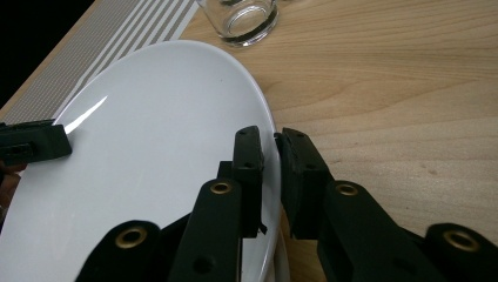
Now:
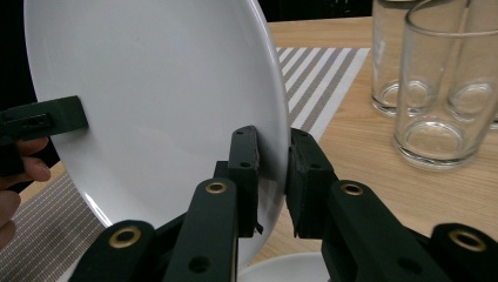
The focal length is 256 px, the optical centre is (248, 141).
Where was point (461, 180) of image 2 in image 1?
[260, 49]
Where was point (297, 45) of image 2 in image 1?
out of view
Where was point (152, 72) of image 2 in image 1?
out of view
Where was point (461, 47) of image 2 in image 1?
out of view
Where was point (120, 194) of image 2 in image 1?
out of view
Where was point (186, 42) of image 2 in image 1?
out of view
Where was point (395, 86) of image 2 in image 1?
out of view
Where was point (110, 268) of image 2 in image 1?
on the gripper
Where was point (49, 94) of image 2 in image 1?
out of view
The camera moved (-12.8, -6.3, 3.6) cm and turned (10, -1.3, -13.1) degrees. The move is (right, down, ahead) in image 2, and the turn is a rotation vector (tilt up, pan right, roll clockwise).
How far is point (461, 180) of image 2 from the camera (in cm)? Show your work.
Match in image 1: (260, 49)
Lens distortion: small
With the camera's turn undone = (260, 49) rotated by (-10, 1.3, 13.1) degrees = (280, 102)
Disparity in x = 280 − 461 = -181 px
Pixels from centre = 280 − 248 = 32 px
Depth = (focal length × move right − pixels from centre × move ahead) / disparity = (256 × (-12.8) − 32 × 3.6) / (-181) = (-3276.8 − 115.2) / (-181) = -3392 / (-181) = 18.7 cm
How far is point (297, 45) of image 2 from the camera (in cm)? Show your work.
Match in image 1: out of view, so can't triangulate
Depth by eye ≈ 41.3 cm
